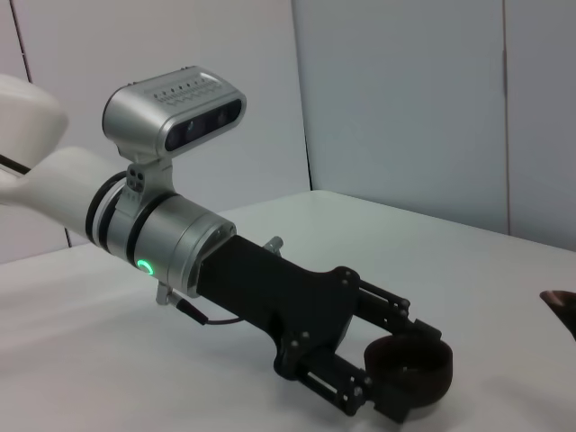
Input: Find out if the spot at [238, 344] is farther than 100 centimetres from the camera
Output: No.
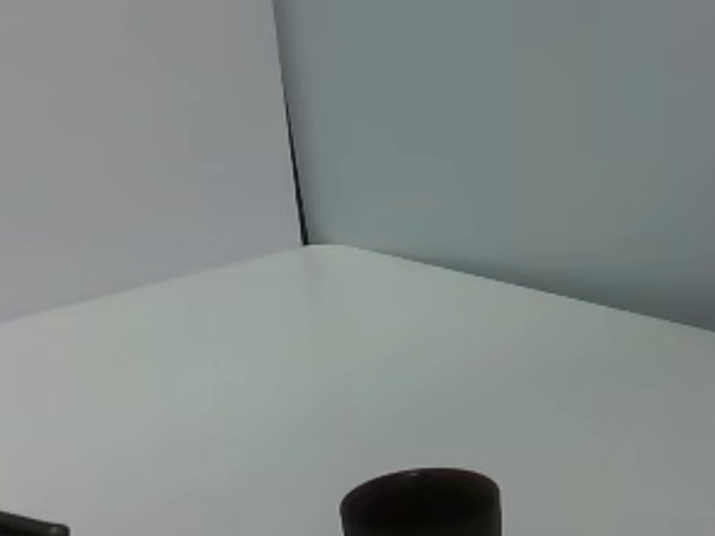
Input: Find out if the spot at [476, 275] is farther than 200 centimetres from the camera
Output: No.
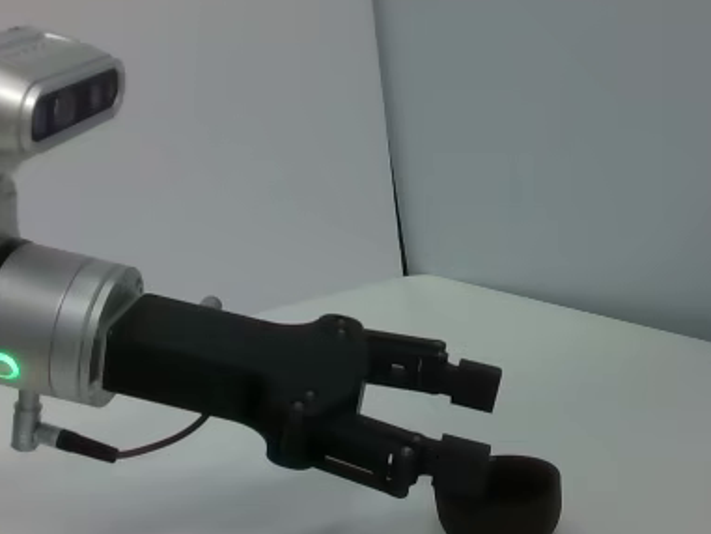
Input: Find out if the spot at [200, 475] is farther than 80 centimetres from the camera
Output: No.
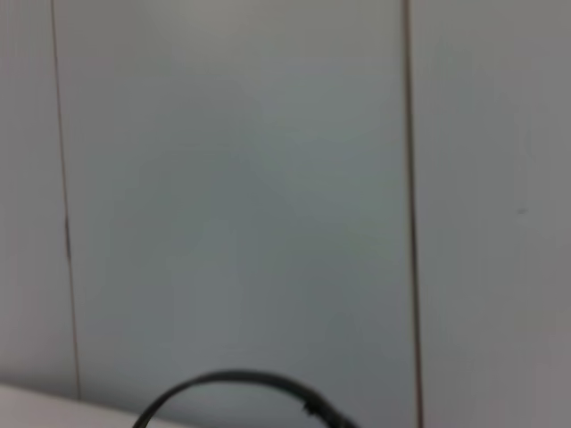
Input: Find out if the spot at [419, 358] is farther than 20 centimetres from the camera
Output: Yes.
